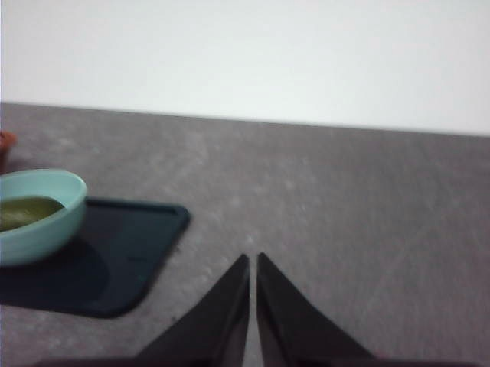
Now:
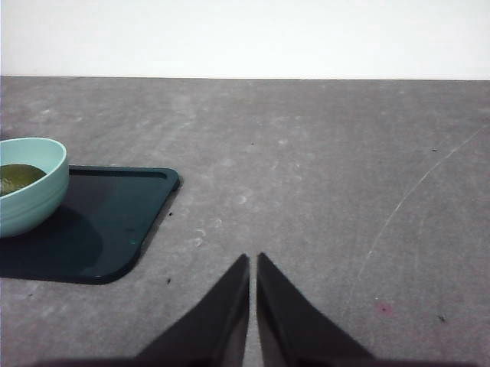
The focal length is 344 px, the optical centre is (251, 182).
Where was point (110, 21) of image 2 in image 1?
[133, 61]
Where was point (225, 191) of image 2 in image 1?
[232, 231]
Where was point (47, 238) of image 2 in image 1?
[59, 268]
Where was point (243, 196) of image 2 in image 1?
[249, 237]
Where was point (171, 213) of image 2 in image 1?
[179, 250]
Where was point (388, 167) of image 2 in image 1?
[391, 215]
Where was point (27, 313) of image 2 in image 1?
[34, 343]
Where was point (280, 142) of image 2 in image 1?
[288, 185]
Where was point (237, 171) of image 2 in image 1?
[245, 211]
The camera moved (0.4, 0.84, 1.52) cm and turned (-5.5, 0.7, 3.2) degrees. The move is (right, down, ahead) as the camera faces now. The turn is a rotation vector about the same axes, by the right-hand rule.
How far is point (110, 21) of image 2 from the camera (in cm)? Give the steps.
Same point in image 1: (133, 61)
Lens distortion: small
Corrected for the turn = (133, 61) rotated by (5.5, -0.7, -3.2) degrees = (116, 29)
Disparity in y = 29 - 21 = 8 px, too small to triangulate
Depth by eye: about 68.0 cm
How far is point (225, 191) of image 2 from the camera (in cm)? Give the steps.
Same point in image 1: (232, 231)
Lens distortion: small
Corrected for the turn = (232, 231) rotated by (5.5, -0.7, -3.2) degrees = (230, 199)
Disparity in y = 199 - 191 = 8 px, too small to triangulate
Depth by eye: about 36.7 cm
